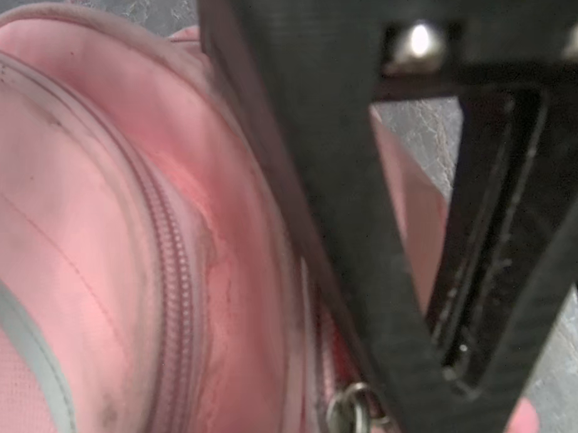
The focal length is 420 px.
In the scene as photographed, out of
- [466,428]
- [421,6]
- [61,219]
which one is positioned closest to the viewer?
[421,6]

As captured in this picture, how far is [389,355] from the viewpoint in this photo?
61mm

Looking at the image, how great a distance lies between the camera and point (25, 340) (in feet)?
0.343

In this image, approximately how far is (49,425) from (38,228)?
4.5 cm

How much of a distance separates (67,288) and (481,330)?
0.298ft

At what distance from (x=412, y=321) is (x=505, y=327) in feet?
0.055

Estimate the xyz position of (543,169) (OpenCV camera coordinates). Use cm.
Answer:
(3.9, -0.7, 6.5)

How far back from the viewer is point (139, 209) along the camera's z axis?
0.301 feet

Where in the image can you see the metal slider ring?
(349,418)

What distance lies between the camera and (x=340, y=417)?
77 mm

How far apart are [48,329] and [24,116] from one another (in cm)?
5.4

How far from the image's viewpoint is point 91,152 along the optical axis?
10.2 cm

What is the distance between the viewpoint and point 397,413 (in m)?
0.064

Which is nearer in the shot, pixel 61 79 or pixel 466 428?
pixel 466 428

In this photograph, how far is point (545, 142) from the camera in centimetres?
6.5

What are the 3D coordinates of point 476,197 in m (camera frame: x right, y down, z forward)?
(0.035, -0.003, 0.078)

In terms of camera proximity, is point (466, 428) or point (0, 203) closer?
point (466, 428)

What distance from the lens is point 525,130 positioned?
7.0cm
